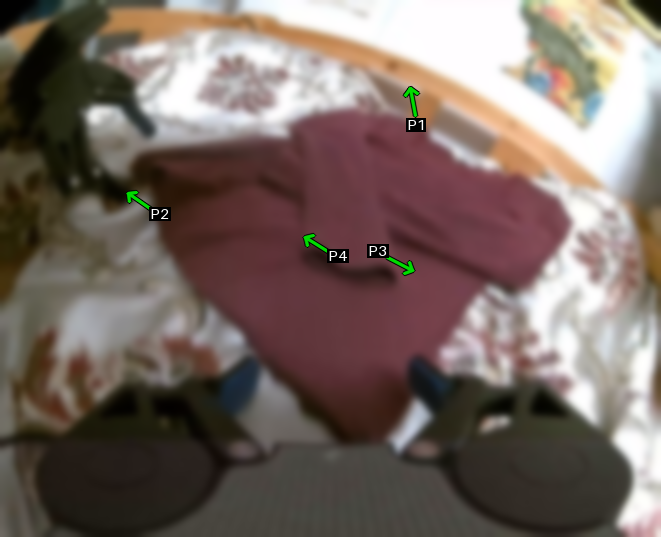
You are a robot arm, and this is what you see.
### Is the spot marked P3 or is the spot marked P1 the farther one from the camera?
the spot marked P1

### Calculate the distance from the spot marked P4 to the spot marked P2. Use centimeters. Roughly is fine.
18cm

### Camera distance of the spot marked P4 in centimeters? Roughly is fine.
28cm

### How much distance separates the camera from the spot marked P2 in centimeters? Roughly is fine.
23cm

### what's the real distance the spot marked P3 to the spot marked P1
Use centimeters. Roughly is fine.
51cm

